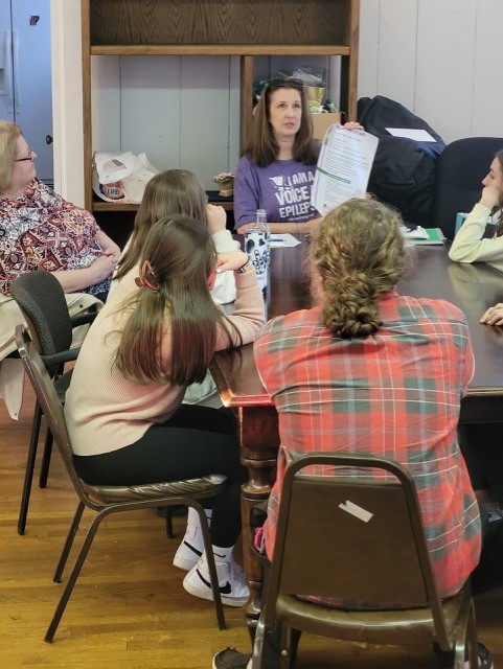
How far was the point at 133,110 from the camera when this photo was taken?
4941 millimetres

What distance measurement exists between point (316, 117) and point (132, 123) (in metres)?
0.98

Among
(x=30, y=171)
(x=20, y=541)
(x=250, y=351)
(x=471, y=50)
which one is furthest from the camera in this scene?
(x=471, y=50)

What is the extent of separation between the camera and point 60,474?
3396 mm

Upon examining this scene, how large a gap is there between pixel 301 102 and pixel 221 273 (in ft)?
5.66

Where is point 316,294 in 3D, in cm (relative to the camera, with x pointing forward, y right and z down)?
(190, 13, -8)

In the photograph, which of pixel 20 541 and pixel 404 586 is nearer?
pixel 404 586

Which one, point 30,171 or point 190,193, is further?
point 30,171

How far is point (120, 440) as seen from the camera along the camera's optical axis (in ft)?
7.45

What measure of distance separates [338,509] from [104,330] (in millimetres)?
895

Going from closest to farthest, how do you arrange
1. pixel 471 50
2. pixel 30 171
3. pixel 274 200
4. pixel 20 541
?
1. pixel 20 541
2. pixel 30 171
3. pixel 274 200
4. pixel 471 50

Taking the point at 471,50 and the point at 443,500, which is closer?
the point at 443,500

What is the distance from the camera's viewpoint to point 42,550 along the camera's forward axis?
284 centimetres

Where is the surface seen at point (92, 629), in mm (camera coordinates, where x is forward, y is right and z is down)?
(2410, -390, 724)

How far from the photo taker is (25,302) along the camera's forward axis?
2.75m

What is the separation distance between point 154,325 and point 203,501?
0.62m

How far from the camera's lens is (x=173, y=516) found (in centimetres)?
305

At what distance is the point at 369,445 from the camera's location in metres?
1.66

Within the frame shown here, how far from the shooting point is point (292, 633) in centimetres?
213

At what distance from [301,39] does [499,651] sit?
335 cm

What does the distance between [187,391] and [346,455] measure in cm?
127

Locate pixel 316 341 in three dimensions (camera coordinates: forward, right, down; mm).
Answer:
(1689, 111, 12)

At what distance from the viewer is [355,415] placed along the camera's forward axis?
5.42 feet
